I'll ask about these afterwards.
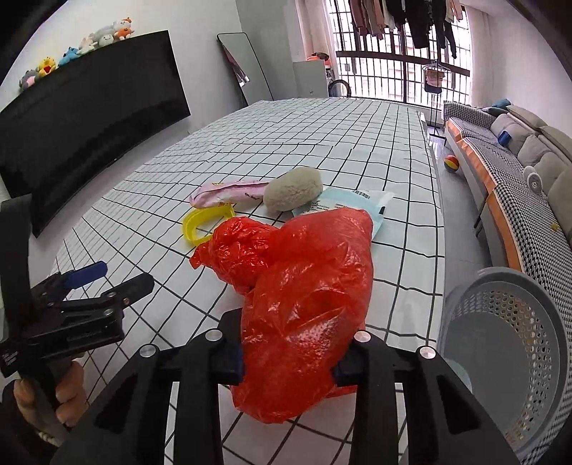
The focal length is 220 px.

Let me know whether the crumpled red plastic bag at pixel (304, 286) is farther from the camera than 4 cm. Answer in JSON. {"answer": true}
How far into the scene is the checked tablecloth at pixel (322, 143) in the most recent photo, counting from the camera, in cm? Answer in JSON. {"answer_cm": 43.3}
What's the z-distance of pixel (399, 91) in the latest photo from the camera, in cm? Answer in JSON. {"answer_cm": 265.3}
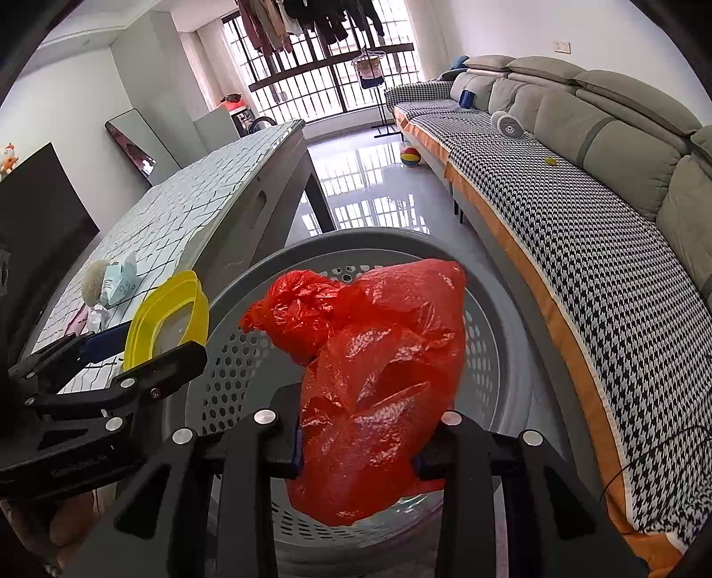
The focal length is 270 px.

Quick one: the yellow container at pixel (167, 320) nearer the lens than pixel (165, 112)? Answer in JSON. {"answer": true}
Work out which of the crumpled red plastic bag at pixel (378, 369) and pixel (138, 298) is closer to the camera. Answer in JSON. {"answer": "crumpled red plastic bag at pixel (378, 369)"}
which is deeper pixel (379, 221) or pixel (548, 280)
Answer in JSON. {"answer": "pixel (379, 221)"}
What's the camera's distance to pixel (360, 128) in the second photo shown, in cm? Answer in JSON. {"answer_cm": 316.9}
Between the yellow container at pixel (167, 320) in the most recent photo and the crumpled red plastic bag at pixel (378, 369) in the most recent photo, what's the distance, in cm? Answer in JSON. {"answer_cm": 15.2}
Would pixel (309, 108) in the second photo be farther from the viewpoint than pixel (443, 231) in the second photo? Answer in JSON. {"answer": true}
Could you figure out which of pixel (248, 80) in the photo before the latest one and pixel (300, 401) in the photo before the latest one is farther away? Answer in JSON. {"answer": "pixel (248, 80) in the photo before the latest one"}
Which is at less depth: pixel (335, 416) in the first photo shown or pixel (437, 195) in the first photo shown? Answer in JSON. {"answer": "pixel (335, 416) in the first photo shown"}
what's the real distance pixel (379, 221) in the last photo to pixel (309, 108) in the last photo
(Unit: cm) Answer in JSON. {"answer_cm": 281.6}
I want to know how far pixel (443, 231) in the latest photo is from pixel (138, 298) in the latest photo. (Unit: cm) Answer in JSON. {"answer_cm": 136.6}
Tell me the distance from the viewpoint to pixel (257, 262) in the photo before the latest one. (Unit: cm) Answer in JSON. {"answer_cm": 12.6}
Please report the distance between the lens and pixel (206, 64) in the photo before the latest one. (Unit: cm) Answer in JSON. {"answer_cm": 137.1}
